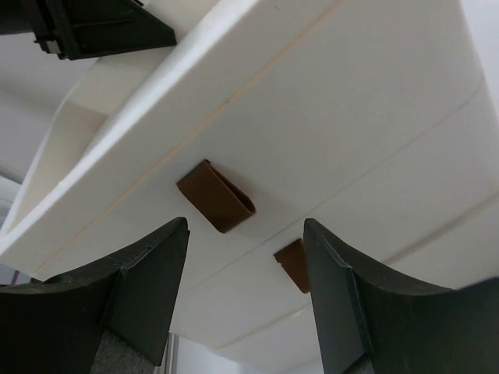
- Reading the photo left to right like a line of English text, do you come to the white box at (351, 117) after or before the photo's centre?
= after
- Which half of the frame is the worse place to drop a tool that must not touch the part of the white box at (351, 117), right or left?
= right
